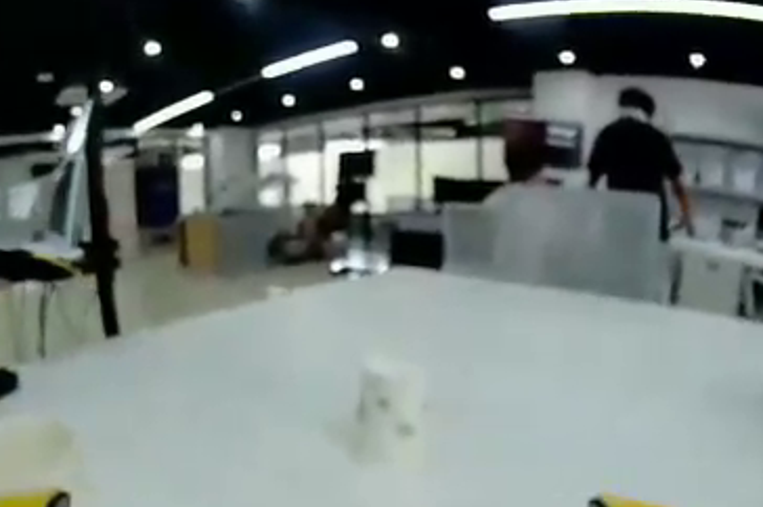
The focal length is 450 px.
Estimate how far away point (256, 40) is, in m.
4.115
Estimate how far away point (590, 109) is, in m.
4.019
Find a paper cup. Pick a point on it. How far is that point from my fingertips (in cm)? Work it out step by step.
Where the fingertips would meet: pixel (360, 489), depth ≈ 12.8 cm
Paper cup: pixel (393, 392), depth ≈ 32.9 cm
Ahead = object depth − fingertip depth = 32.9 − 12.8 = 20.1 cm
Right of the fingertips ≈ 4.1 cm
Down from the fingertips ≈ 0.9 cm
Straight-line distance = √(ahead² + right² + down²) = √(20.1² + 4.1² + 0.9²) = 20.5 cm
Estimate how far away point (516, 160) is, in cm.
270.2
